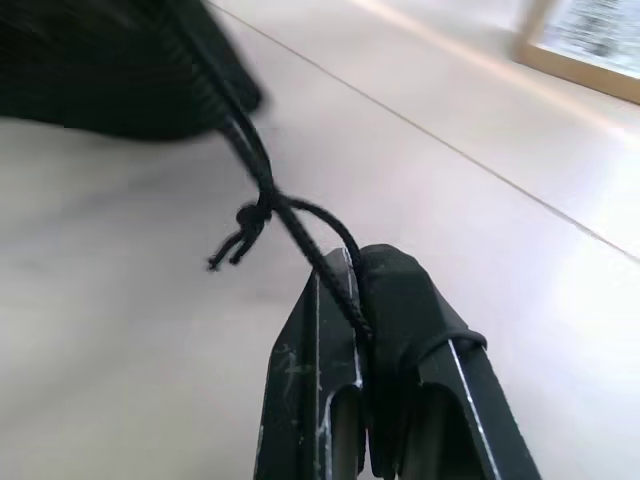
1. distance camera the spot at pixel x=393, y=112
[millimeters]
Looks like 242 millimeters.
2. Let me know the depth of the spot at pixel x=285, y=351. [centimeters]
Roughly 6.2 centimeters from the viewpoint.
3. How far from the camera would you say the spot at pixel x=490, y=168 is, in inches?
Depth: 8.4 inches.
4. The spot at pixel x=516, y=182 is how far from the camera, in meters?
Close to 0.208 meters.
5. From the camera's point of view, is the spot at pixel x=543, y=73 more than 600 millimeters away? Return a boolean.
false
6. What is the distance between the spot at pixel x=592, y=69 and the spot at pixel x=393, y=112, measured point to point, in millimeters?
~166 millimeters
